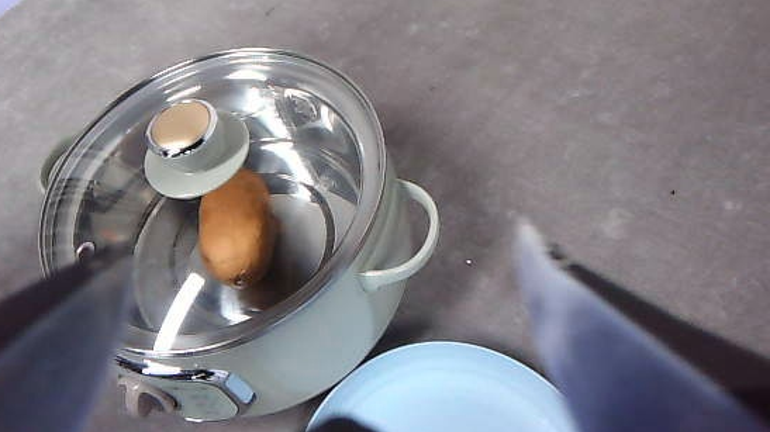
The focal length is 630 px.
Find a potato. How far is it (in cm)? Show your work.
Position in the image: (240, 228)
Edges: (200, 227), (276, 227)
Size in pixels = 276 - 200 = 76 px
Actual size ≈ 5.3 cm
Depth = focal length · actual size / size in pixels = 630 · 5.3 / 76 = 43.9 cm
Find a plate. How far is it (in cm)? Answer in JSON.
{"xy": [462, 407], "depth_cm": 42.7}
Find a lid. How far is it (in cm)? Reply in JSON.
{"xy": [273, 113], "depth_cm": 50.2}
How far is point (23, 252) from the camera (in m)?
0.592
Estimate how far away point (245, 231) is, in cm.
43.0
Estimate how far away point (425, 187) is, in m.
0.542
